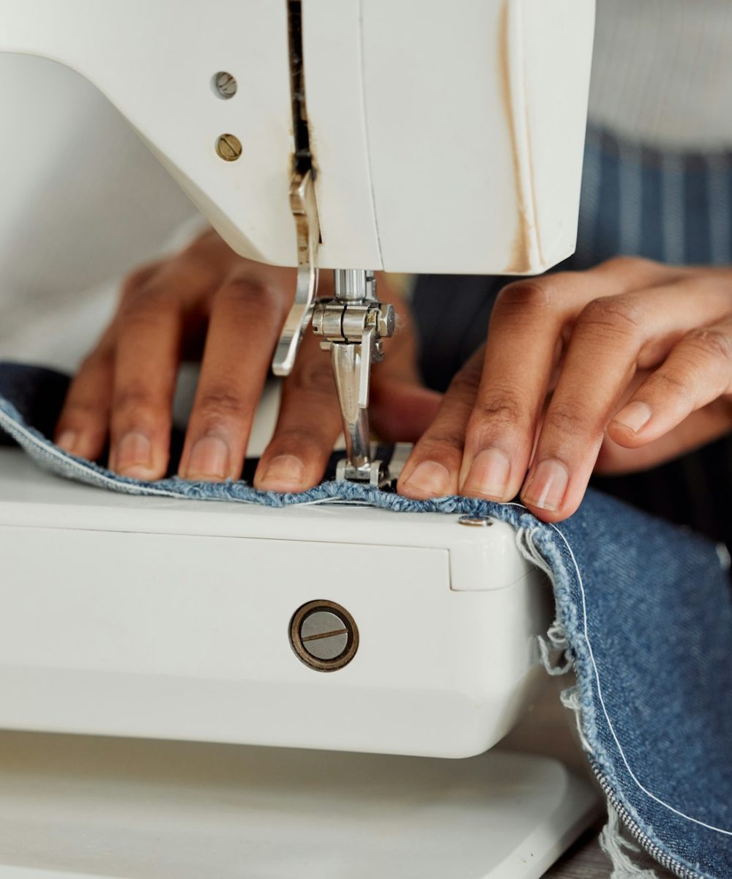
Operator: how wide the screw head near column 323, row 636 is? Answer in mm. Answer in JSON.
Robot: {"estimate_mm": 19}
